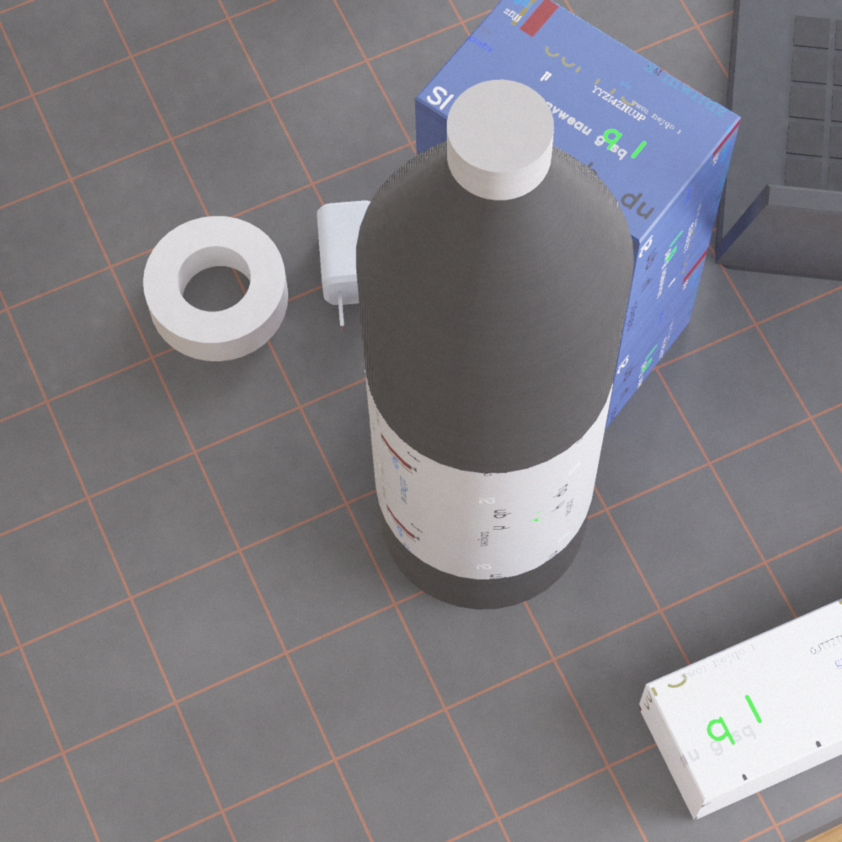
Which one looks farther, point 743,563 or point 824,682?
point 743,563

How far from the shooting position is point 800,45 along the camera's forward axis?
0.926m

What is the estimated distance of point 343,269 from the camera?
0.870 metres

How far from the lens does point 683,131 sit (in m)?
0.725

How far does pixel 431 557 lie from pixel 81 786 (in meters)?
0.169

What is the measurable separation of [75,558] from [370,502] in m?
0.126

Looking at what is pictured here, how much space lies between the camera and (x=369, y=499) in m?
0.856

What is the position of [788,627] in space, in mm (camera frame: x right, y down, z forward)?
(144, 81, 795)

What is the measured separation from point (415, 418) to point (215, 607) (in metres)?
0.203

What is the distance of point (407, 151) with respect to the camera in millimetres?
922

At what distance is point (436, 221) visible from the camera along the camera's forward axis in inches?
23.47

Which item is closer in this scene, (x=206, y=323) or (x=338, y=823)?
(x=338, y=823)

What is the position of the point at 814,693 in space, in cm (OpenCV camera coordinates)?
(15.3, 10.6, 78.5)

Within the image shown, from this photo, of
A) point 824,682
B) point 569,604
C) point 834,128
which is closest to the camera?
point 824,682

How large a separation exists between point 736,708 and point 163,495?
0.839ft

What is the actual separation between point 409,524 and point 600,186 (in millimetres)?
189

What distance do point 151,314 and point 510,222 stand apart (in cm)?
32.8

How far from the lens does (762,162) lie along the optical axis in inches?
35.57

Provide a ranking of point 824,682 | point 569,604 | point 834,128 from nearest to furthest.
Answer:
point 824,682
point 569,604
point 834,128

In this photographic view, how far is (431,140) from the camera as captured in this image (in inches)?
29.58

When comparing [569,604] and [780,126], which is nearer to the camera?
[569,604]

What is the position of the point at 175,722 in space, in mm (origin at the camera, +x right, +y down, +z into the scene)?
(-99, 122, 820)

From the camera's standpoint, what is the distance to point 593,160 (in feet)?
2.366
